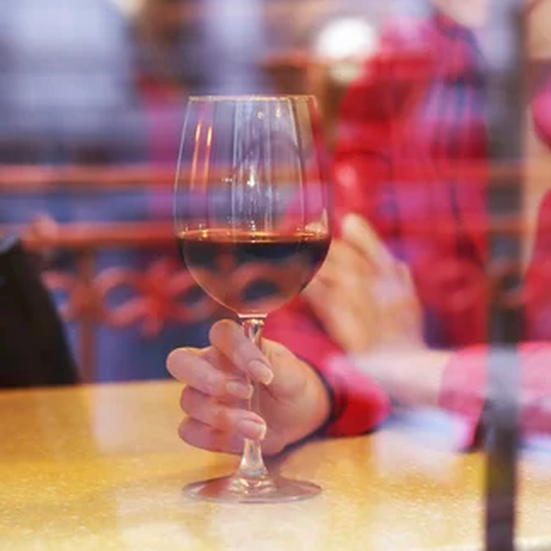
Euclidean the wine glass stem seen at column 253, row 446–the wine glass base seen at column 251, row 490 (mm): 33
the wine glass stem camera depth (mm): 1076
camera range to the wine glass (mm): 1019
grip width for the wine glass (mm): 78
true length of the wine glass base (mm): 72
